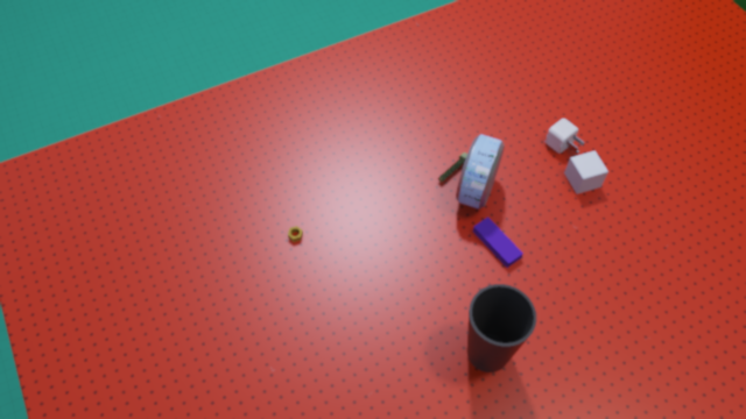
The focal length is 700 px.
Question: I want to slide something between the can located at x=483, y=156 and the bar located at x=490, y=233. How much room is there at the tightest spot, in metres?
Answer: 0.013

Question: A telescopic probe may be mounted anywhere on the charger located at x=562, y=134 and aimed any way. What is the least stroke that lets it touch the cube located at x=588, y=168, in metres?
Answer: 0.015

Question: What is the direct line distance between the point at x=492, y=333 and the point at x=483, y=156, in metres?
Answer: 0.199

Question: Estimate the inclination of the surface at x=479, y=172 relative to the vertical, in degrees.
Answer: 52

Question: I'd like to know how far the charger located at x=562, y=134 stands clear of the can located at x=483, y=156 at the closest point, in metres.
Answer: 0.080

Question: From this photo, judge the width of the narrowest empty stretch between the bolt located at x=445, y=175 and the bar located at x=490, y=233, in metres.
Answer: 0.075

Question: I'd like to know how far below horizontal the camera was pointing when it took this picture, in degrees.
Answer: 57

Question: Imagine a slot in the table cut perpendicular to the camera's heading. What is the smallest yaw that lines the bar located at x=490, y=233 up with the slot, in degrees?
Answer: 54

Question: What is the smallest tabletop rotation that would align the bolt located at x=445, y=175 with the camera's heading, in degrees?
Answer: 44

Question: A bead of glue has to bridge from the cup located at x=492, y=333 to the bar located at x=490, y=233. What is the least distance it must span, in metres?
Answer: 0.083

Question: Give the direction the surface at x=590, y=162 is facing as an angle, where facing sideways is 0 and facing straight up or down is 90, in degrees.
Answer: 90

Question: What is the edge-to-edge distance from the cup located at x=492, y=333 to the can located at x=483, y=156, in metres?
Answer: 0.138

